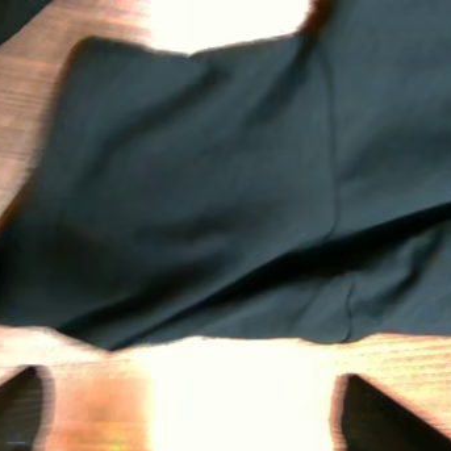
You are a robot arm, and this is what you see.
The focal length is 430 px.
Measured left/right from the fingertips, the black cloth at (329, 186) sits fifty-eight millimetres to the right.
Aiming the end effector at the black cloth at (329, 186) requires, in the camera image, a move up.
The distance from the camera to the black cloth at (329, 186) is one hundred eighty-one millimetres.
